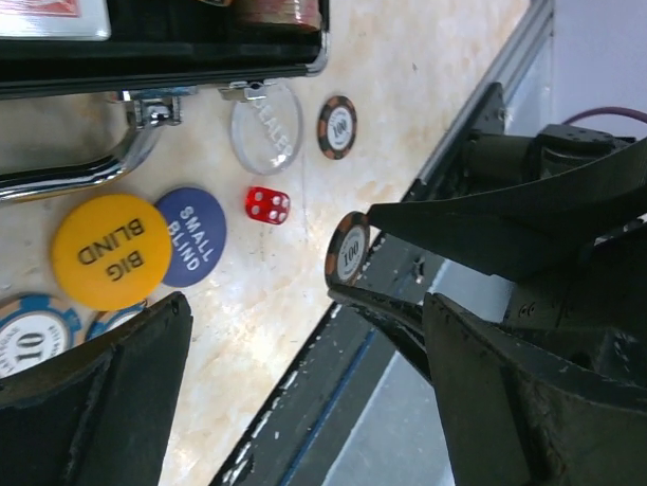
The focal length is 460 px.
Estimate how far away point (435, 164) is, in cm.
41.6
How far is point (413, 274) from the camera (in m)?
0.42
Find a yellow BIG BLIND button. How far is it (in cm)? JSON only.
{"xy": [109, 254], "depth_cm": 18.4}
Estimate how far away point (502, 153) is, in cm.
41.7
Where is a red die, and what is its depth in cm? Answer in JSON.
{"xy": [269, 202], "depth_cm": 24.2}
